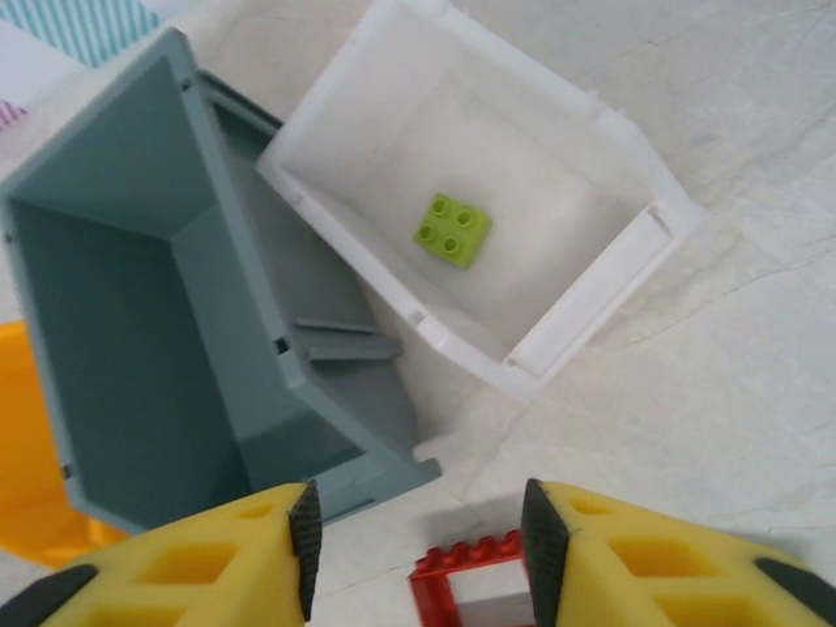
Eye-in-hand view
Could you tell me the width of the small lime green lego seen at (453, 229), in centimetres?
3.7 cm, roughly.
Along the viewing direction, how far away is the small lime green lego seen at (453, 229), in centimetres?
It's about 29.2 cm away.
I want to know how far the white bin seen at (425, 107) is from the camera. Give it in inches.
It's about 12.6 in away.
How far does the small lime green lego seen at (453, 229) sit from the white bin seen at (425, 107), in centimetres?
Straight line: 8.7 cm.
